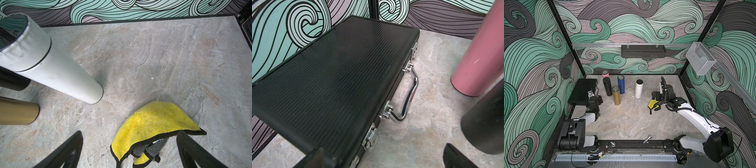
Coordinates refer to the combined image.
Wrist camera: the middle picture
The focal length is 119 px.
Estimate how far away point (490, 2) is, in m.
0.33
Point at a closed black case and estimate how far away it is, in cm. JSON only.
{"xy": [330, 82], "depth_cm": 19.0}
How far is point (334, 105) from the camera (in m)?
0.16
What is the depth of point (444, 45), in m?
0.34
